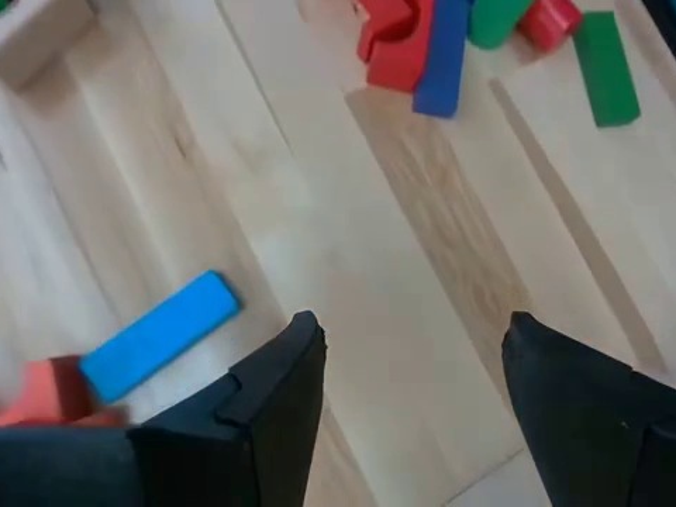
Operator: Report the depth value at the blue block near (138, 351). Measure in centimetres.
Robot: 22 centimetres
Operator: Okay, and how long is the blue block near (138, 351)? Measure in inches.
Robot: 3 inches
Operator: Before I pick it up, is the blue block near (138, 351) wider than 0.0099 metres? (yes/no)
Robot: Yes
